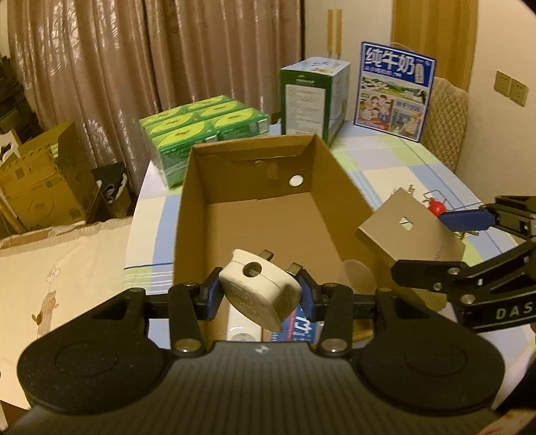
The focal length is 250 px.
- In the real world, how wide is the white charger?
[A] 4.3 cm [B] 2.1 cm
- A
